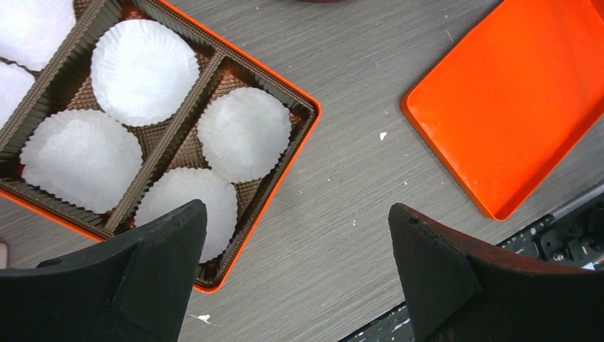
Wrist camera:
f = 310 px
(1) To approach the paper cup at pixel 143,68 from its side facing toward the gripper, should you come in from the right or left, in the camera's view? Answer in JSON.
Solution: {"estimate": "right"}
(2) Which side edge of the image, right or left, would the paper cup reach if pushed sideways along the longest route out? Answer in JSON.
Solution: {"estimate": "right"}
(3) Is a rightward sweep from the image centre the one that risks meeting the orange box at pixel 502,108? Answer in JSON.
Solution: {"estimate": "yes"}
